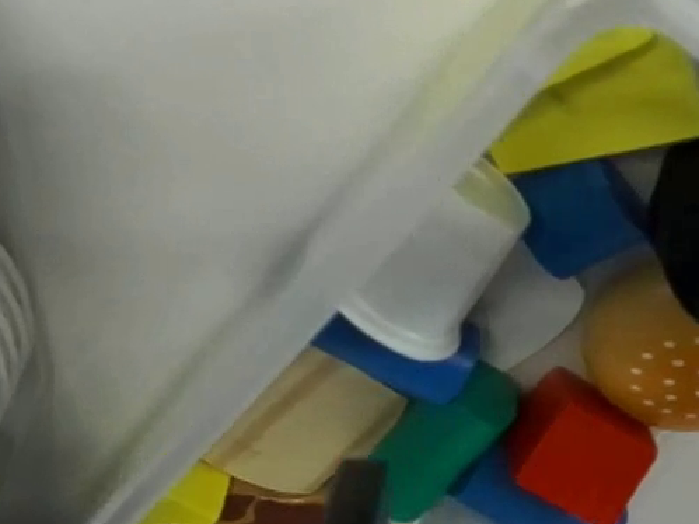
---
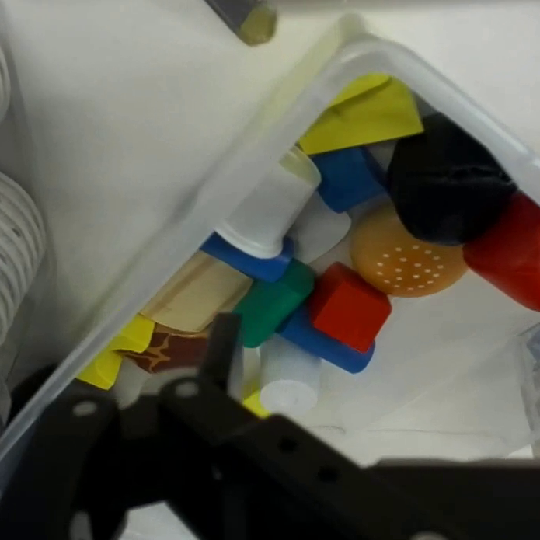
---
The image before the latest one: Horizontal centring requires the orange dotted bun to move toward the left.
